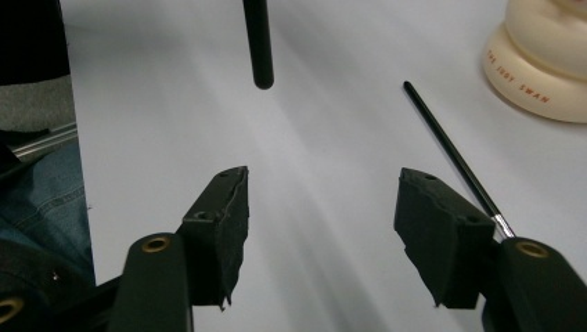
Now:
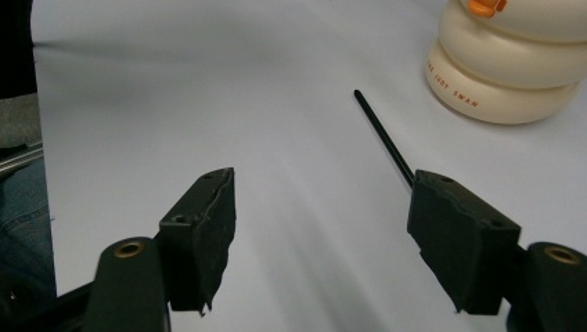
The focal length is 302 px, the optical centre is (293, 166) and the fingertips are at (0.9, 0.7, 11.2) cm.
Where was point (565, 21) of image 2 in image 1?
out of view
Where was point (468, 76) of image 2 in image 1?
[538, 68]
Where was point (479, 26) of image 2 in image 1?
[562, 10]
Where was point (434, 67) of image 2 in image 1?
[496, 57]
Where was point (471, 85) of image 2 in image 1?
[541, 77]
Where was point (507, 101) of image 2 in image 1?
[581, 96]
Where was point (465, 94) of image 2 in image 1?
[534, 89]
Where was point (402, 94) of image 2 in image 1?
[457, 88]
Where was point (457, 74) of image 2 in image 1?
[524, 65]
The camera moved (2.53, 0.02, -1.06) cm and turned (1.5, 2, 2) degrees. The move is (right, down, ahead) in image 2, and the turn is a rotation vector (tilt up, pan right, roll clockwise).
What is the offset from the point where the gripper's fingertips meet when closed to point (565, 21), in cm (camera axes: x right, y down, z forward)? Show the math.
In image 1: out of view, so can't triangulate
Depth ≈ 15.0 cm
Right of the camera = (x − centre x) × depth / focal length = (565 − 293) × 15.0 / 302 = 13.5 cm
Down from the camera = (y − centre y) × depth / focal length = (21 − 166) × 15.0 / 302 = -7.2 cm
From the fingertips = (right, down, depth) − fingertips = (13.5, -7.2, 15.0) − (0.9, 0.7, 11.2) = (12.6, -7.9, 3.8) cm
Between the fingers? no
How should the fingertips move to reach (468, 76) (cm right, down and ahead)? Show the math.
In image 1: (538, 68)
Lens distortion: small
Corrected for the turn = (538, 68) rotated by (-1.5, -2, -2) degrees = (516, 71)
Shift in x = 516 − 468 = 48 px
Pixels from centre = 516 − 293 = 223 px
Depth = (focal length × move right − pixels from centre × move ahead) / shift = (302 × 2.53 − 223 × (-1.06)) / 48 = (764.06 − (-236.38)) / 48 = 1000.44 / 48 = 20.8 cm
Right of the camera = (x − centre x) × depth / focal length = (468 − 293) × 20.8 / 302 = 12.1 cm
Down from the camera = (y − centre y) × depth / focal length = (76 − 166) × 20.8 / 302 = -6.2 cm
From the fingertips = (right, down, depth) − fingertips = (12.1, -6.2, 20.8) − (0.9, 0.7, 11.2) = (11.2, -6.9, 9.6) cm
Between the fingers? no
